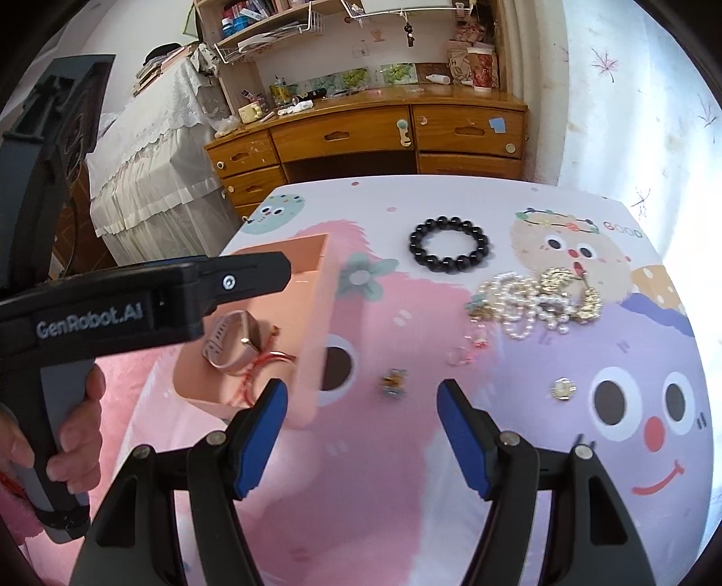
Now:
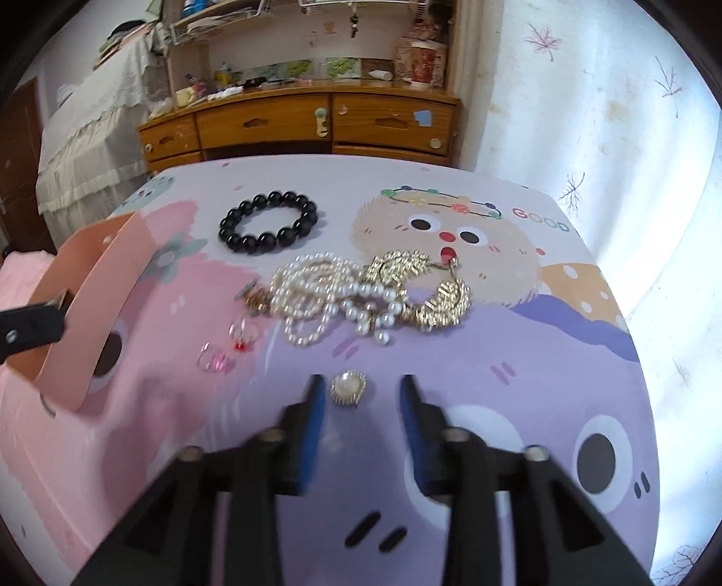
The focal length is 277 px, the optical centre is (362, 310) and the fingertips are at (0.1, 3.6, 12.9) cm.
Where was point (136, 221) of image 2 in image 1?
[329, 241]
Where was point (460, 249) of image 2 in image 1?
[583, 262]
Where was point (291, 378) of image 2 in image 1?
[520, 361]
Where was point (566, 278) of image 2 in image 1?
[646, 278]
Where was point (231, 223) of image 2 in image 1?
[419, 245]
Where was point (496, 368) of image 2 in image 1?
[620, 345]
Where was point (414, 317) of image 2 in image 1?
[576, 315]
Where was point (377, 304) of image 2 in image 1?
[556, 308]
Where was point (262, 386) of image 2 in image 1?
[505, 370]
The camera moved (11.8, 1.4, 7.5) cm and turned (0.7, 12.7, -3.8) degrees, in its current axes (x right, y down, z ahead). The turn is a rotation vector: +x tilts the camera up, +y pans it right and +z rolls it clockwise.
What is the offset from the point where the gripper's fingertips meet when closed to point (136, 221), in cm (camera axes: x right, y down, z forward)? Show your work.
Same point in image 1: (329, 241)
Lens distortion: too large to triangulate
Depth ≈ 17.7 cm
Right of the camera ≈ -20.3 cm
Down from the camera ≈ -8.0 cm
From the fingertips = (right, down, depth) − fingertips = (-20.3, -8.0, 17.7) − (0.1, 3.6, 12.9) = (-20.4, -11.6, 4.8) cm
Between the fingers? no
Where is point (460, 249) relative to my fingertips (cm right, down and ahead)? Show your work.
Same point in image 1: (583, 262)
Lens distortion: too large to triangulate
Depth ≈ 21.7 cm
Right of the camera ≈ 8.2 cm
Down from the camera ≈ -5.1 cm
From the fingertips = (right, down, depth) − fingertips = (8.2, -5.1, 21.7) − (0.1, 3.6, 12.9) = (8.1, -8.7, 8.8) cm
Between the fingers? no
